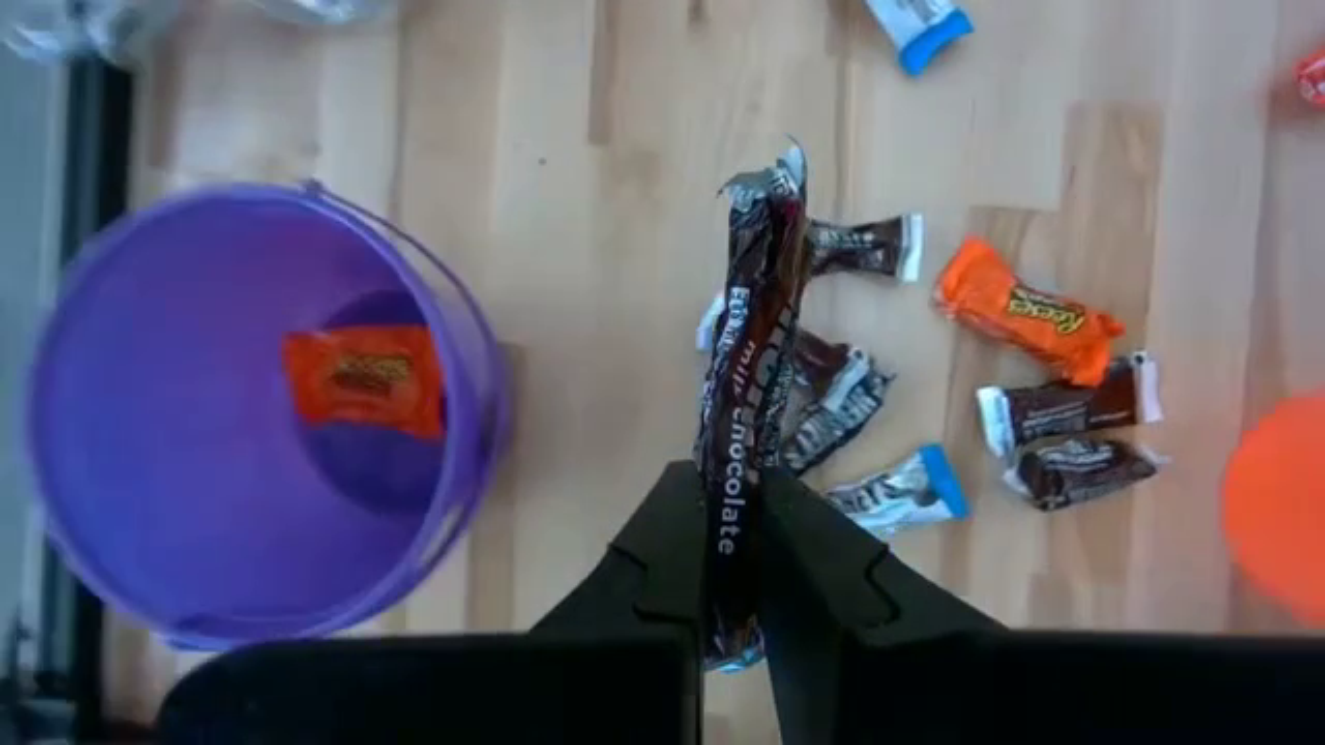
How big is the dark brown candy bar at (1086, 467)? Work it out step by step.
Actual span ≈ 6.2 cm
Endpoints: (1013, 487), (1147, 452)
Span in pixels = √((1147 − 1013)² + (487 − 452)²) = 138 px
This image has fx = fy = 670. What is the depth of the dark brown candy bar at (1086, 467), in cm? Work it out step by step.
Depth = focal length × actual span ÷ span in pixels = 670 × 6.2 ÷ 138 = 30.1 cm
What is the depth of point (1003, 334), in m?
0.295
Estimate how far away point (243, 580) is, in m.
0.243
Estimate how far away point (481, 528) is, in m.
0.324
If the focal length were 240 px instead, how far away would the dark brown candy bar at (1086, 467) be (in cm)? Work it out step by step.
Depth = focal length × actual span ÷ span in pixels = 240 × 6.2 ÷ 138 = 10.8 cm
